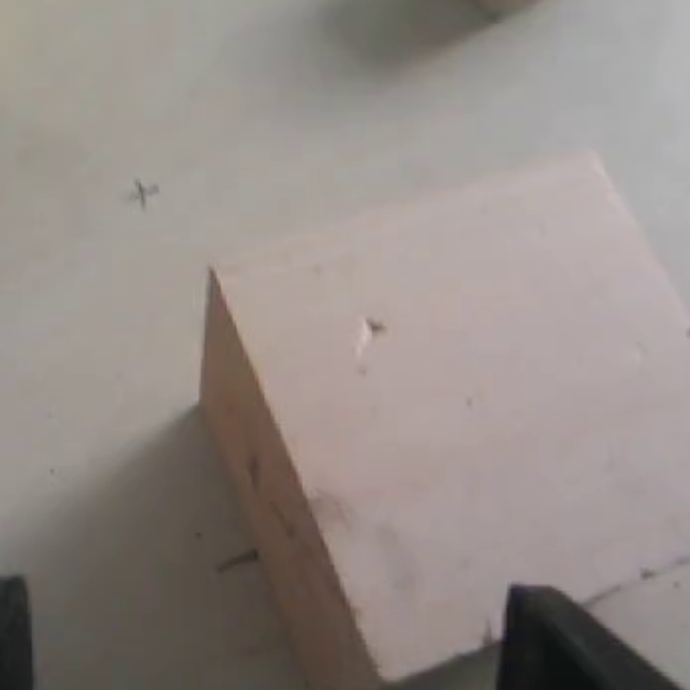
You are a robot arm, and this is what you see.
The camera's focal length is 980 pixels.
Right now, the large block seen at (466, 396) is 6 cm from the gripper tips.
